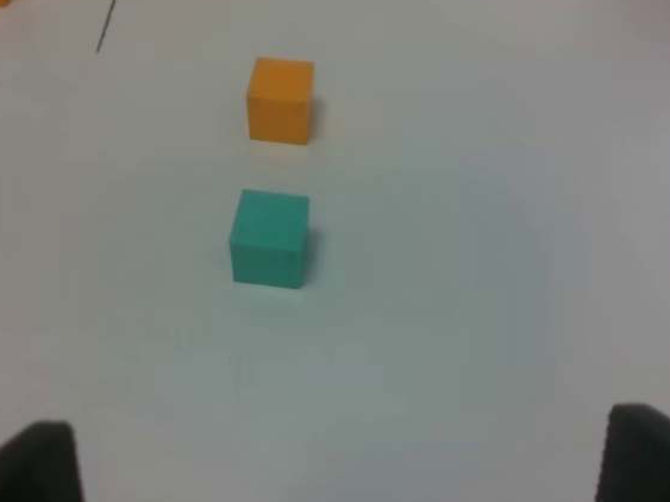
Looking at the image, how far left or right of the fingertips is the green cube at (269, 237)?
left by 0.6 inches
